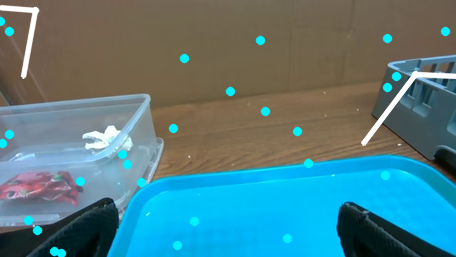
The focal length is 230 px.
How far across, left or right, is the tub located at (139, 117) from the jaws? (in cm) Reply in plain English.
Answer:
Measured sideways from the fingers, the position of the tub located at (139, 117) is 12.7 cm left.
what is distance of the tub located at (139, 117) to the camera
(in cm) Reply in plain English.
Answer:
The tub located at (139, 117) has a depth from the camera of 32.8 cm.
